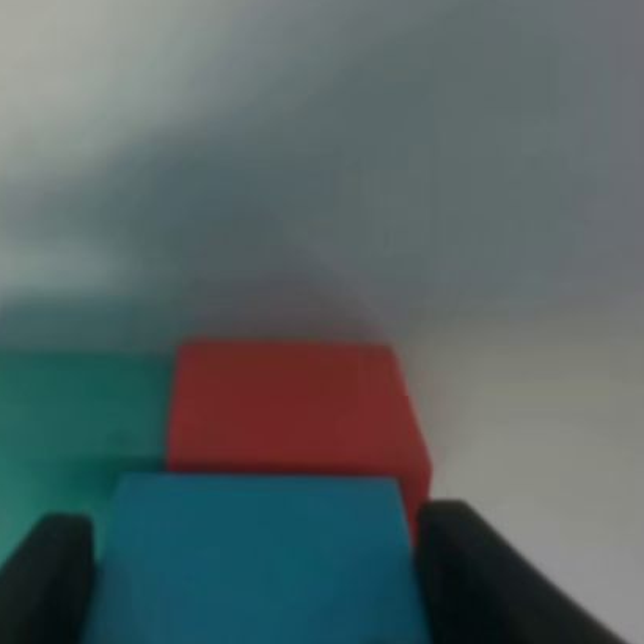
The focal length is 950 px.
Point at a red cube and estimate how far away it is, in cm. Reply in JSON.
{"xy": [289, 402], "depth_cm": 15.7}
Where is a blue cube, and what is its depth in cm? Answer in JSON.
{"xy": [253, 589], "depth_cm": 12.0}
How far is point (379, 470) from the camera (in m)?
0.142
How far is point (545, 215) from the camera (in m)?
0.166
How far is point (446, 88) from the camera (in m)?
0.160
